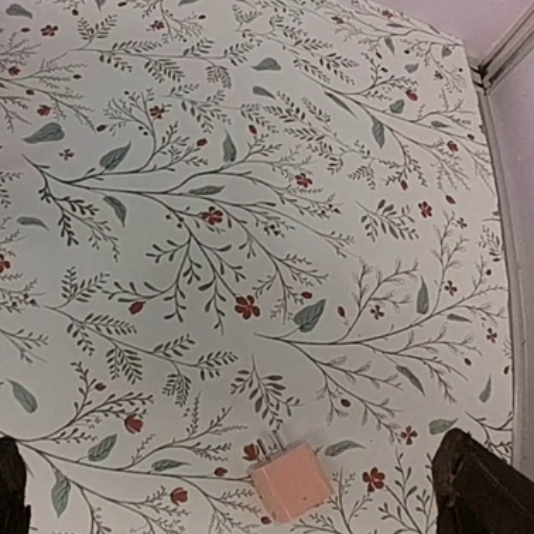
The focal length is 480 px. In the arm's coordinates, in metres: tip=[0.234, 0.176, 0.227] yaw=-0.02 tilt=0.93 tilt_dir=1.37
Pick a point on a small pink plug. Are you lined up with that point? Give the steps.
Small pink plug: pixel (293, 485)
Spot straight below the gripper: (148, 457)
Gap right in the image ≈ 0.088 m
Gap up in the image ≈ -0.020 m
Image right, in the arm's axes = (cos(yaw), sin(yaw)) = (cos(-0.02), sin(-0.02)) = (1.000, -0.020)
Image up, in the arm's axes = (-sin(yaw), cos(yaw)) = (0.020, 1.000)
Move = gap right * image right + gap up * image up = 0.088 * (1.000, -0.020) + (-0.020) * (0.020, 1.000) = (0.088, -0.022) m
New position = tip + move = (0.234, 0.176) + (0.088, -0.022) = (0.322, 0.154) m
Distance to move = sqrt(0.088^2 + (-0.022)^2) = 0.091 m
Lined up (within 0.02 m)? 0.091 >= 0.02, so no
